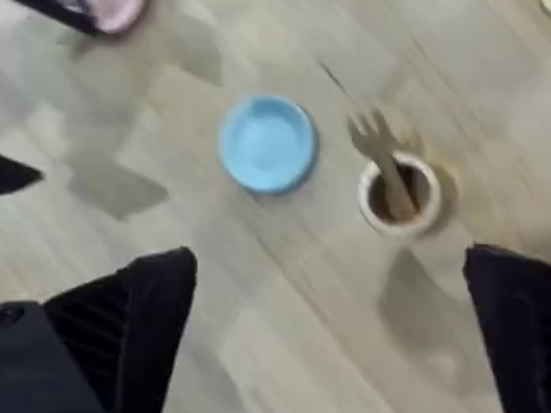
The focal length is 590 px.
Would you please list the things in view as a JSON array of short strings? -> ["blue round dish", "white cup", "wooden fork", "partly visible pink object", "black gripper fingers", "pale wood-look surface"]
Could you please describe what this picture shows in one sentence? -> A robot's dark gripper is seen from above a pale wood-look surface, on which there are a small round blue dish and a white cup with a wooden fork standing in it.
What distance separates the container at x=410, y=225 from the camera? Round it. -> 39 cm.
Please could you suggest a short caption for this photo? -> Blue dish and cup with wooden fork
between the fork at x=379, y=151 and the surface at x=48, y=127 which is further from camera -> The surface at x=48, y=127.
